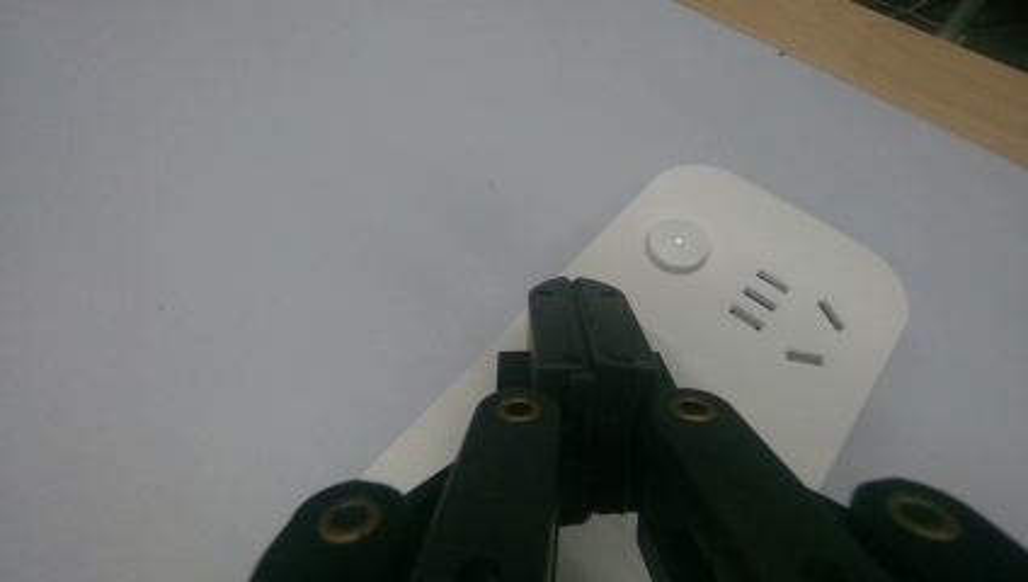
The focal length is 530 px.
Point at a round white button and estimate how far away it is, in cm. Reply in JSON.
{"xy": [677, 243], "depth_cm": 12.5}
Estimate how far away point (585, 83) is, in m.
0.21
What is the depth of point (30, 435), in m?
0.13
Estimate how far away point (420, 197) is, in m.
0.17
